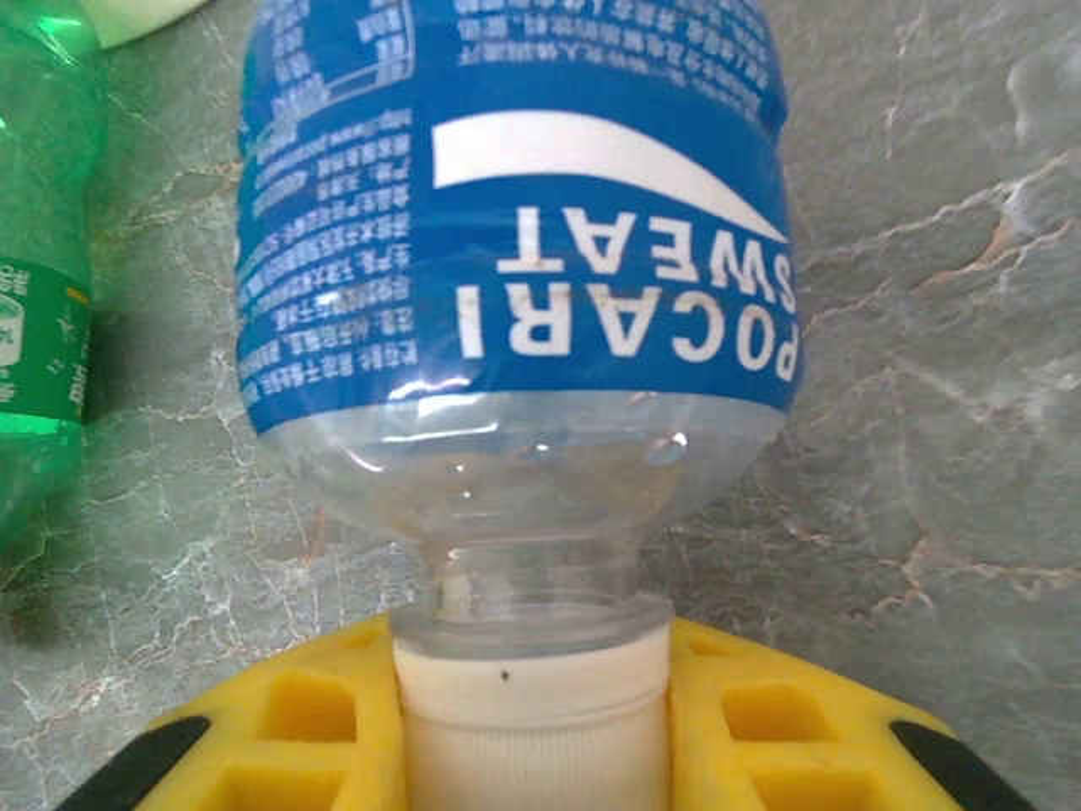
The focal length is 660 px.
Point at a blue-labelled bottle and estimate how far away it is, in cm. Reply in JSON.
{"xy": [516, 277], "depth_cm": 5.8}
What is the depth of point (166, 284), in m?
0.16
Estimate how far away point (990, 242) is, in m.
0.10
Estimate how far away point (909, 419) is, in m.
0.10
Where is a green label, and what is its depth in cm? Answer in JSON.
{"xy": [43, 304], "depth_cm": 13.3}
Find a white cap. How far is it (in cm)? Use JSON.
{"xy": [546, 734], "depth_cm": 6.1}
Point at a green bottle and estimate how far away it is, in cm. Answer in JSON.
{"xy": [51, 51], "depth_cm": 14.0}
